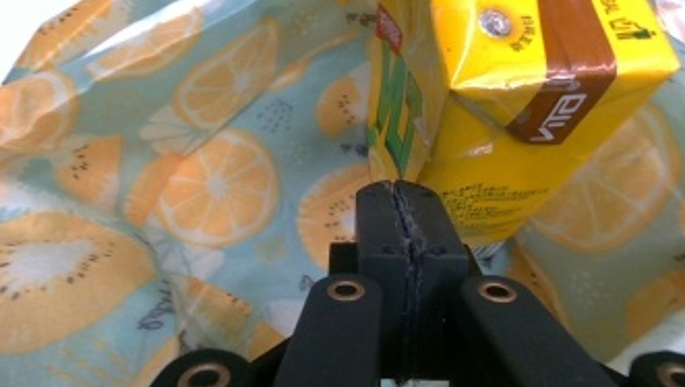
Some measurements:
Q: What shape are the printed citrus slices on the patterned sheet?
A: Mostly round
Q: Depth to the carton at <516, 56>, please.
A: 73 millimeters.
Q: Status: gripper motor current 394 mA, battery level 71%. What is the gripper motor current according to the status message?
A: The gripper motor current is 394 mA.
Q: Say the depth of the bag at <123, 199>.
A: 162 millimeters.
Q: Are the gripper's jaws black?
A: Yes, they are black
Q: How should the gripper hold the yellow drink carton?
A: Grip it gently by its sides so it isn't crushed and doesn't leak.
